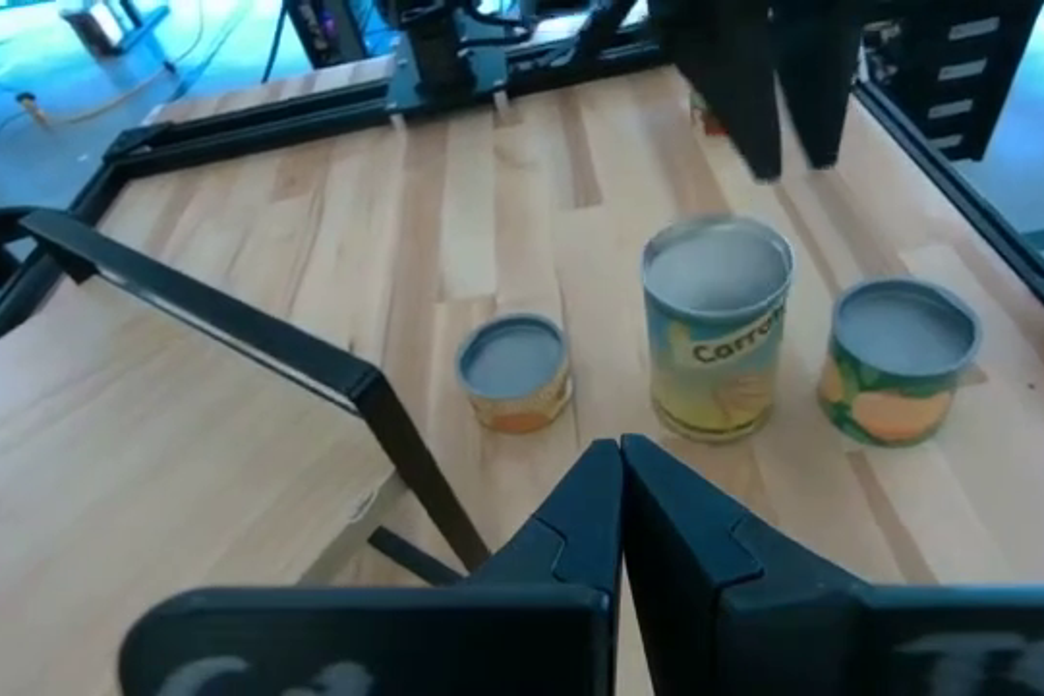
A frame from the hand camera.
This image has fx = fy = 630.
The physical width of the silver-lidded can at (716, 260) comes out to 5.9 cm.
The silver-lidded can at (716, 260) lies at roughly 28.5 cm from the camera.
